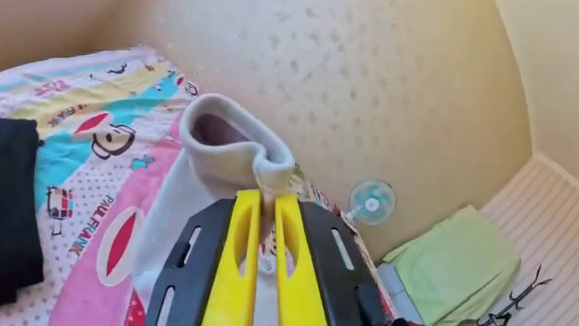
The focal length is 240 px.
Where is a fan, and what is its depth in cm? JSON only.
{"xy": [371, 202], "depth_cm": 211.1}
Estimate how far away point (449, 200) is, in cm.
254.5
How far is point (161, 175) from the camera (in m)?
0.823
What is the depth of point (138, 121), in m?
0.942
